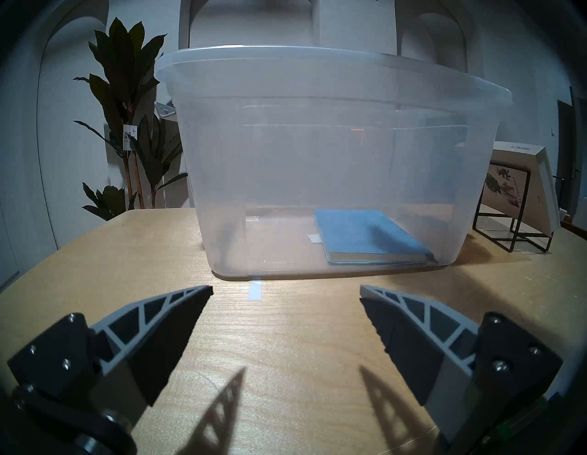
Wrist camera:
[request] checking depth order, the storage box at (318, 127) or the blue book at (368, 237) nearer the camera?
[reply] The closer one is the storage box.
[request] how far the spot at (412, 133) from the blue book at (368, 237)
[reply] Close to 4.6 inches.
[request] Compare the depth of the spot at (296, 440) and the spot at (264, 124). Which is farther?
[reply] The spot at (264, 124) is farther.
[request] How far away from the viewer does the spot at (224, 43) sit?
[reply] 48.8 inches.
